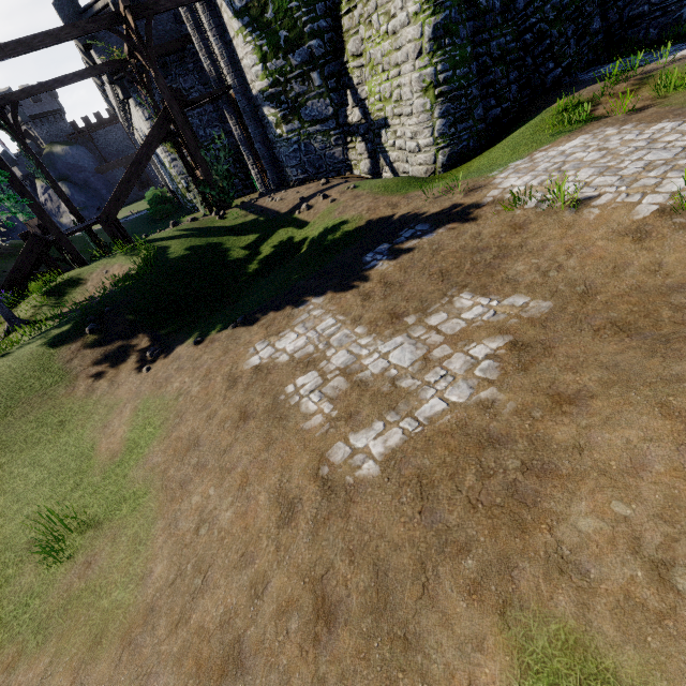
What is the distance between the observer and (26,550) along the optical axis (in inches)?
183

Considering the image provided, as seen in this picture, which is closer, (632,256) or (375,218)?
(632,256)

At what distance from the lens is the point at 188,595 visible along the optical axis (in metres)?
3.28

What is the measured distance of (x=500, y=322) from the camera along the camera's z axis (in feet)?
15.1

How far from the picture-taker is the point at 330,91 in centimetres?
1331

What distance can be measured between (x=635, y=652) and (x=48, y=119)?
74.4 m

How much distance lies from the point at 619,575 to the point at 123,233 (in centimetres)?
2117

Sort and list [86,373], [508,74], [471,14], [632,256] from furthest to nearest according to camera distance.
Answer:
1. [508,74]
2. [471,14]
3. [86,373]
4. [632,256]

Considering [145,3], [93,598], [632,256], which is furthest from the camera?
[145,3]

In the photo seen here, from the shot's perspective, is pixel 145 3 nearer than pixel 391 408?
No

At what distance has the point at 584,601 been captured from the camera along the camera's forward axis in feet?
6.82

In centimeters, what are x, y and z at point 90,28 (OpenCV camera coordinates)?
(-839, -1045, 1140)

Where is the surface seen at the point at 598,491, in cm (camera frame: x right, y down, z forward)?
(184, 107, 247)

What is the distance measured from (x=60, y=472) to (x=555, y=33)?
1685cm

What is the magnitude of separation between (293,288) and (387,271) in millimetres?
2321

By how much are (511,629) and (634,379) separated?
7.28 ft

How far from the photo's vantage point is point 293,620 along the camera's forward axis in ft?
9.02

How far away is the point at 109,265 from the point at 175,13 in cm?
1705

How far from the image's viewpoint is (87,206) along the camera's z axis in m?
50.3

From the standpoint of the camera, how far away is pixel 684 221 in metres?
4.28

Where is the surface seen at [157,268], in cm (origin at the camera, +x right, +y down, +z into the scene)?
(-583, -234, 1076)

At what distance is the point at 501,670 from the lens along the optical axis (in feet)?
6.79
